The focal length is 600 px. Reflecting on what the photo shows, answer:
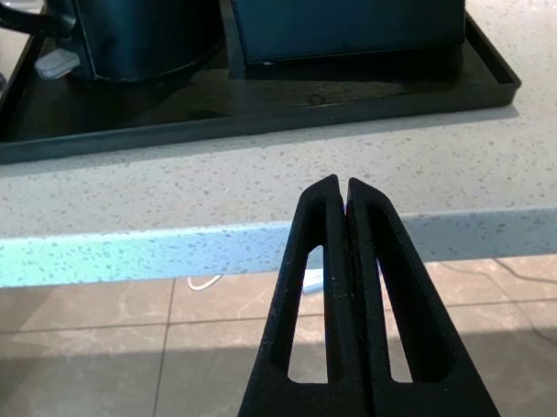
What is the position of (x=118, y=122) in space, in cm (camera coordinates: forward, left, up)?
(42.5, 11.2, 6.1)

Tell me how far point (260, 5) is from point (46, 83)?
179 mm

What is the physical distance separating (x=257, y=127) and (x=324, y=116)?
4.6cm

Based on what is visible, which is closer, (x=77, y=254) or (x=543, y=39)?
(x=77, y=254)

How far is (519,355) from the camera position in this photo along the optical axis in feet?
4.161

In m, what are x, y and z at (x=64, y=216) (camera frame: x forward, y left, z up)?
(0.363, 0.129, -0.005)

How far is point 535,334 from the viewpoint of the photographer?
130.1 cm

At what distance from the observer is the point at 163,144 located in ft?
1.333

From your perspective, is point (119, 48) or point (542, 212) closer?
point (542, 212)

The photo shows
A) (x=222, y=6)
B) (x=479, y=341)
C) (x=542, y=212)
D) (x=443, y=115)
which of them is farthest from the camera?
(x=479, y=341)

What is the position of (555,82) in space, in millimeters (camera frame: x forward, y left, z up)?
(432, -202, 92)

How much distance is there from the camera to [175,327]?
141.4 centimetres

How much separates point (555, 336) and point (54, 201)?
1.221 meters

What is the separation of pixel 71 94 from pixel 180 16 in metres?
0.101

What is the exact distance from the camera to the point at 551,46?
1.542 ft

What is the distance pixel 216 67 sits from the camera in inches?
18.71

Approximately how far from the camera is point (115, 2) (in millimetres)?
429

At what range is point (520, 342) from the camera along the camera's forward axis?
129.0cm

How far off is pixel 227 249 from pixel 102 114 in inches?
6.19

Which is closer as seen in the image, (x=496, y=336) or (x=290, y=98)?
(x=290, y=98)

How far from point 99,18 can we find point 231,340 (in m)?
1.039

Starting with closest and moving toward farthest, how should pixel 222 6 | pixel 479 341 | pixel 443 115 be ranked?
pixel 443 115
pixel 222 6
pixel 479 341

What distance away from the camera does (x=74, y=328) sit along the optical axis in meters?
1.433
